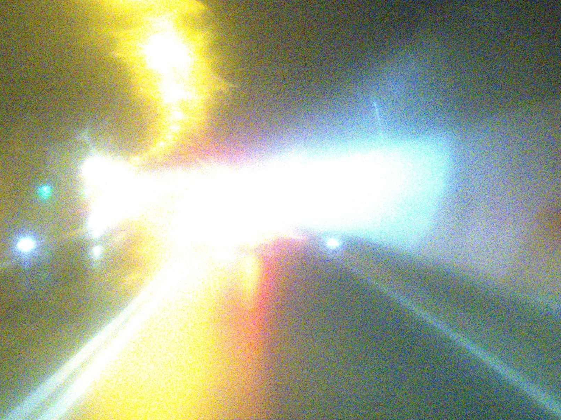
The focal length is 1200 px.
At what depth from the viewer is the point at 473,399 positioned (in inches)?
364

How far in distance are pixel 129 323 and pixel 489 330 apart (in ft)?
13.6

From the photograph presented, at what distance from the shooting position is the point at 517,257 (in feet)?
55.9

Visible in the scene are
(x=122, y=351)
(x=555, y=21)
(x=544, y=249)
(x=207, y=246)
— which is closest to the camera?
(x=122, y=351)

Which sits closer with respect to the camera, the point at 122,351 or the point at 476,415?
the point at 476,415

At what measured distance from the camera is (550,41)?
14.9 m

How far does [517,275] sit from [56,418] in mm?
9799

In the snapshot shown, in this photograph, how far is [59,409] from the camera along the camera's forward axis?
843cm

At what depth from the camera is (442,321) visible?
46.9 ft

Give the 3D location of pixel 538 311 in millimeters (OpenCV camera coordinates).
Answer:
(3082, 1209, 14323)

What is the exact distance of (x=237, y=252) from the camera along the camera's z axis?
31183 millimetres

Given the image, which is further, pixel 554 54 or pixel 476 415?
pixel 554 54

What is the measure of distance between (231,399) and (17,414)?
1675mm

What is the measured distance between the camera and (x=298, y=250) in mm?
31291

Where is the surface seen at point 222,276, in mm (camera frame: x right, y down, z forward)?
(-1491, 1710, 31082)

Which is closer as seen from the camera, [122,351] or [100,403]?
[100,403]

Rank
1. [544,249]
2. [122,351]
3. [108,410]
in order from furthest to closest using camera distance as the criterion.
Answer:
[544,249], [122,351], [108,410]

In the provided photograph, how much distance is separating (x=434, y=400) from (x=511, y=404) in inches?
26.7

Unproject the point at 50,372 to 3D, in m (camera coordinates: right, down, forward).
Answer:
(-1.82, 1.28, 9.53)

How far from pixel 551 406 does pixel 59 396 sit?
358 centimetres

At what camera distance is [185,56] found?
3027 cm

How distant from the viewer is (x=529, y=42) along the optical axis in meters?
15.3

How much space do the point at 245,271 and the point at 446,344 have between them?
19.0 m
